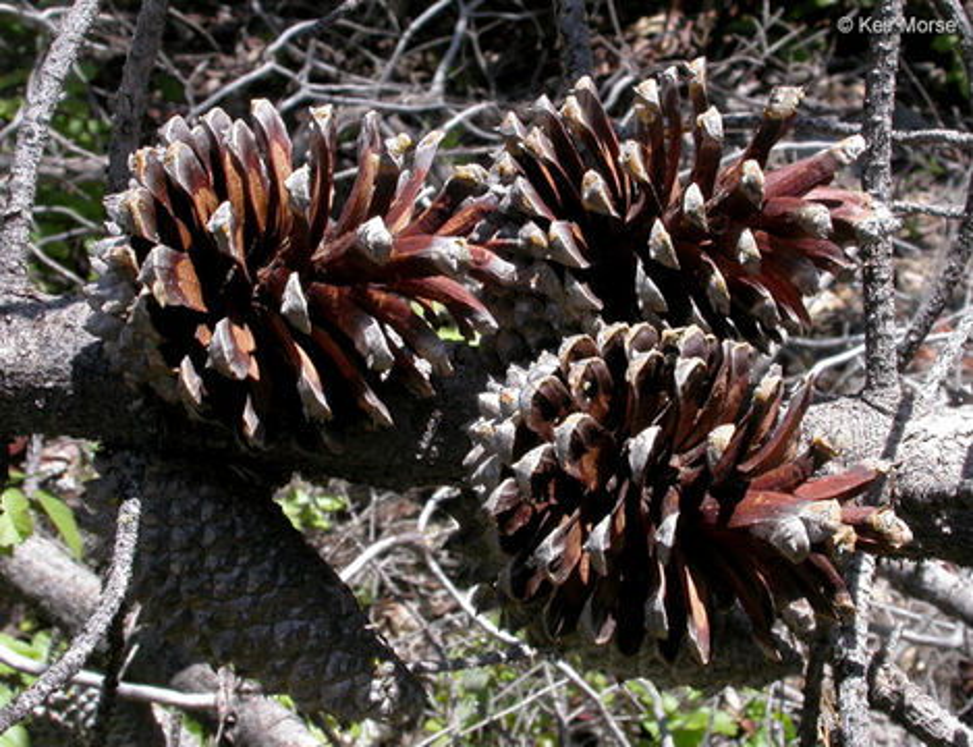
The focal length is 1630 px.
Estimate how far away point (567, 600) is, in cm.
36.9
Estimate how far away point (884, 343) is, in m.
0.410
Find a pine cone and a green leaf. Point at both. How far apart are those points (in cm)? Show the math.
Pine cone: pixel (662, 490), depth ≈ 36.3 cm
Green leaf: pixel (61, 519), depth ≈ 56.7 cm
Difference in the image plane ≈ 18.9 cm
Depth difference = 56.7 - 36.3 = 20.4 cm
Straight-line distance = √(difference in the image plane² + depth difference²) = √(18.9² + 20.4²) = 27.8 cm
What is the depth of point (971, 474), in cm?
37.0
